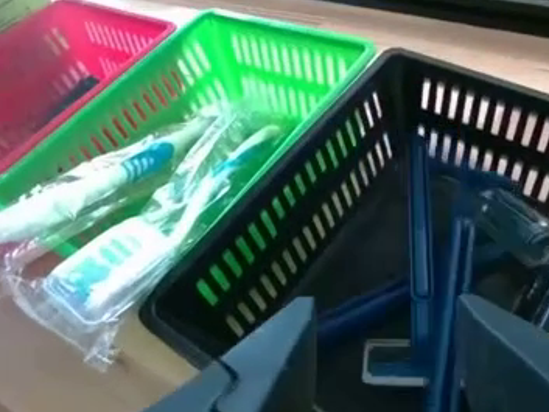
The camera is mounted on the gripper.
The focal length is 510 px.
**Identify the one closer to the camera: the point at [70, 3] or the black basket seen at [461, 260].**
The point at [70, 3] and the black basket seen at [461, 260] differ in depth, and the closer of them is the black basket seen at [461, 260].

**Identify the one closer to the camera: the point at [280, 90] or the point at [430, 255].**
The point at [280, 90] and the point at [430, 255] differ in depth, and the closer of them is the point at [430, 255].

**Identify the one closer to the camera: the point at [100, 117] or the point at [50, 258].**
The point at [100, 117] and the point at [50, 258] differ in depth, and the closer of them is the point at [50, 258].

